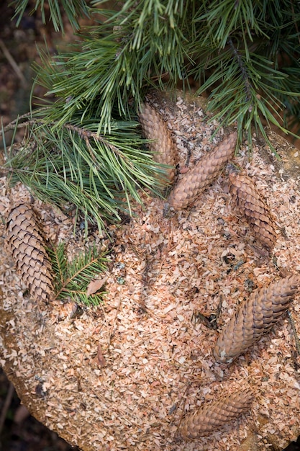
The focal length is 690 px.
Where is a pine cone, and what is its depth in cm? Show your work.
Position in the image: (29, 251)
Edges: (16, 206), (43, 300)
Apparent span = √((43 − 16)² + (300 − 206)²) = 98 px
Actual span ≈ 11.7 cm
Depth = focal length × actual span ÷ apparent span = 690 × 11.7 ÷ 98 = 82.4 cm
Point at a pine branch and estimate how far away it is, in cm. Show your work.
Position in the image: (85, 167)
Edges: (6, 151), (160, 181)
Apparent span = √((160 − 6)² + (181 − 151)²) = 157 px
Actual span ≈ 18.4 cm
Depth = focal length × actual span ÷ apparent span = 690 × 18.4 ÷ 157 = 80.9 cm
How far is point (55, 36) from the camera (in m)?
1.016
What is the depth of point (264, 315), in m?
0.791
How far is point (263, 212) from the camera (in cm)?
80.5
